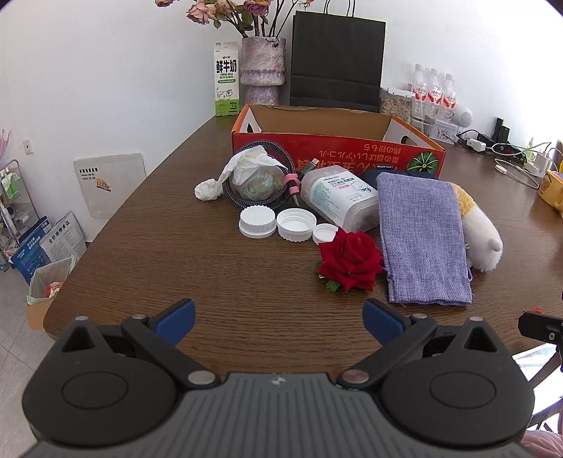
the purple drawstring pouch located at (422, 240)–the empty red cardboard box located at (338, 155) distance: 173 mm
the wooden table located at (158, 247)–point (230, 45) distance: 659 mm
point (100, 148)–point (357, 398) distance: 1224 mm
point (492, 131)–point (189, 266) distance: 1136 mm
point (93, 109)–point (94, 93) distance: 69 mm
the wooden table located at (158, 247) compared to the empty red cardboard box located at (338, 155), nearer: the wooden table
